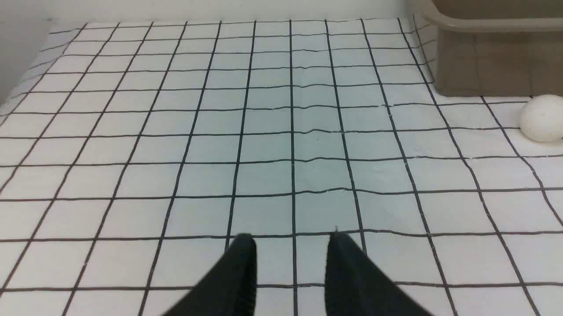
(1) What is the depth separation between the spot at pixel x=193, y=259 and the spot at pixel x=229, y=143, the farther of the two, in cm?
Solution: About 9.2 centimeters.
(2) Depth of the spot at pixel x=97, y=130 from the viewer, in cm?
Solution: 38.6 centimeters.
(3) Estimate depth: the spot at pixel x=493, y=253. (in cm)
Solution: Around 27.1 centimeters.
